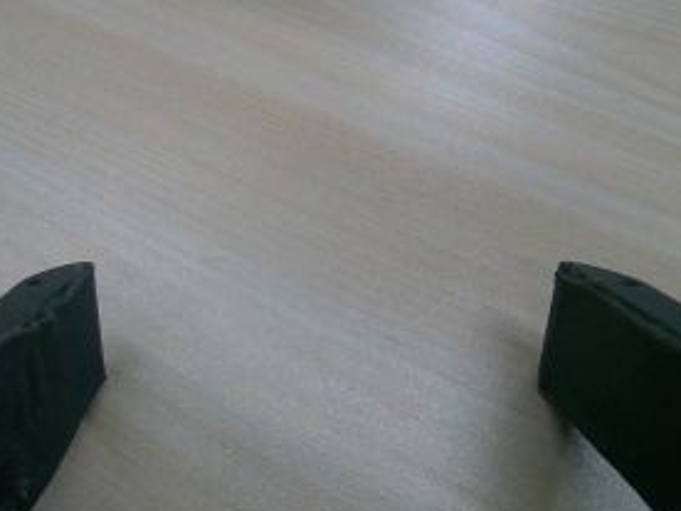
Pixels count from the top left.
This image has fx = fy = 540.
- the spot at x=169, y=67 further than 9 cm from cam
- Yes
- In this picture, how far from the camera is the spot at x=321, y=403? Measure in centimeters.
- 10.3 cm
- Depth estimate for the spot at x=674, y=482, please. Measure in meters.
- 0.068 m
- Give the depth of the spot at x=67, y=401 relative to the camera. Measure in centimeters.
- 7.4 cm
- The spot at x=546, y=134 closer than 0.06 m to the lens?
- No
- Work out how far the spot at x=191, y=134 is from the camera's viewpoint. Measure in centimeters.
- 12.9 cm
